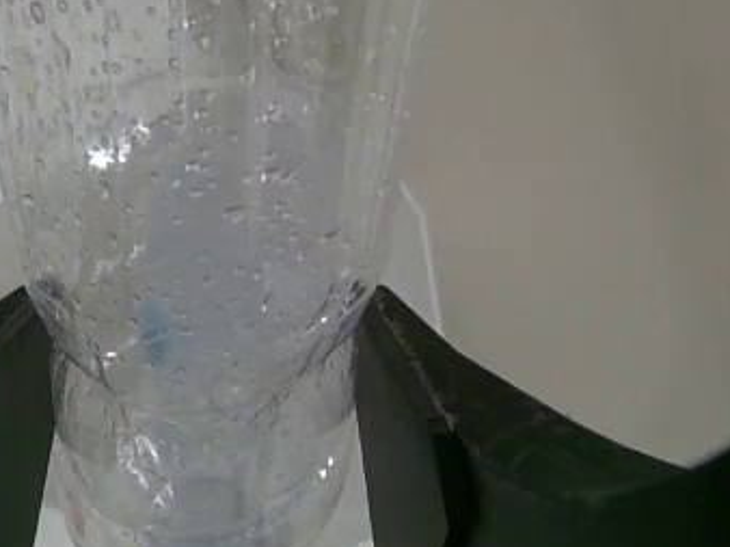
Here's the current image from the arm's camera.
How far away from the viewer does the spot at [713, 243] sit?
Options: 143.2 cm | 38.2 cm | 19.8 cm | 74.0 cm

74.0 cm

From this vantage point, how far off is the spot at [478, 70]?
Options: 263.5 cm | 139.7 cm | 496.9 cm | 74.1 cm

74.1 cm

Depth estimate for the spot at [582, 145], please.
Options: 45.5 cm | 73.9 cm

73.9 cm

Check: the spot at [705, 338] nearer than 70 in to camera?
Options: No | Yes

Yes

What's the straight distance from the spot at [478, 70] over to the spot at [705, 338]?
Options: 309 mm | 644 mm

309 mm

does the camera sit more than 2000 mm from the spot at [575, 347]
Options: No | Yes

No

